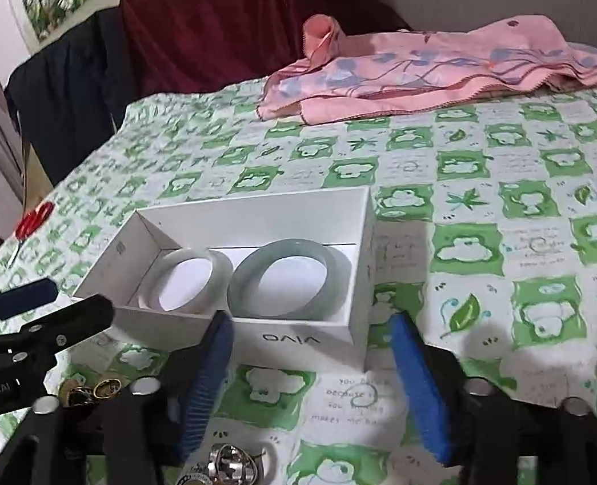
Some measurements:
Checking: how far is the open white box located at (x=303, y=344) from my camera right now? about 15.0cm
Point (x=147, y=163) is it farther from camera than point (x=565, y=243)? yes
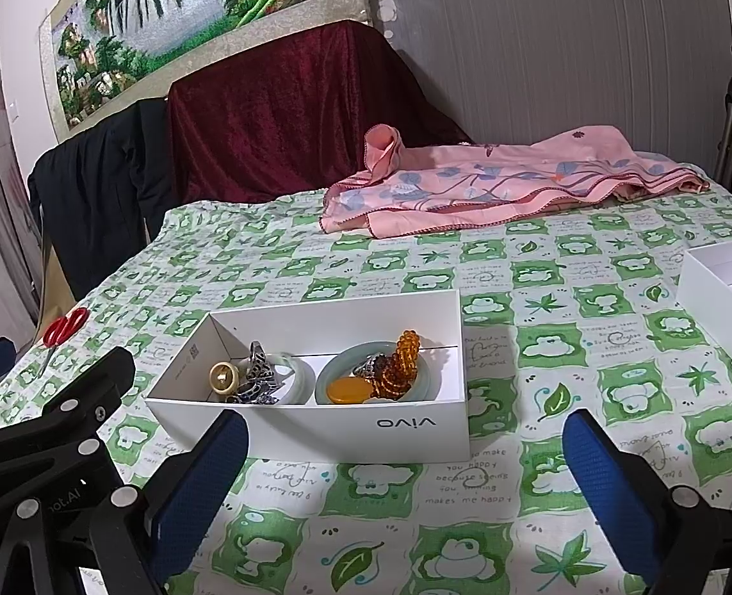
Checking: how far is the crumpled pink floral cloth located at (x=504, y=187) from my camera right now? about 44.3cm
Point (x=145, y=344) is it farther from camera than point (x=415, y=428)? yes
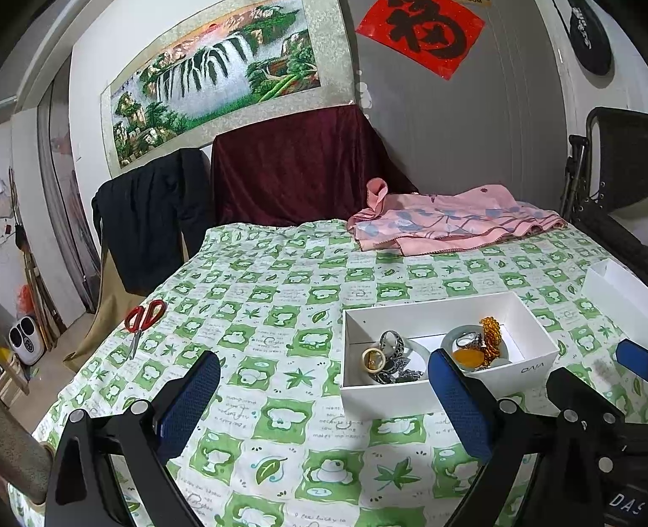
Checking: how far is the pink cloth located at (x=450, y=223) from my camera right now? about 47.6cm
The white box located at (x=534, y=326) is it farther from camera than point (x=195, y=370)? yes
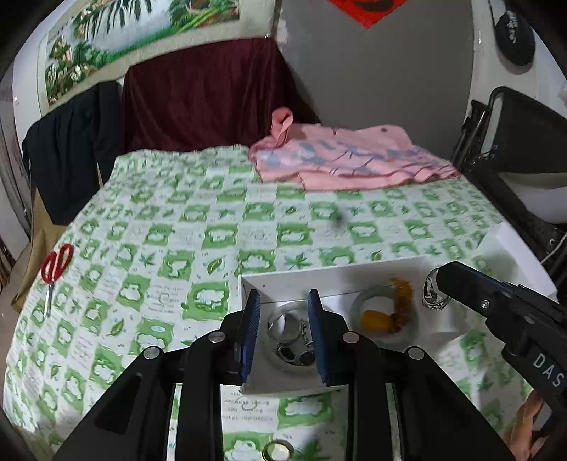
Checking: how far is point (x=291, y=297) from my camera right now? about 19.7cm
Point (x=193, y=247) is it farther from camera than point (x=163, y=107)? no
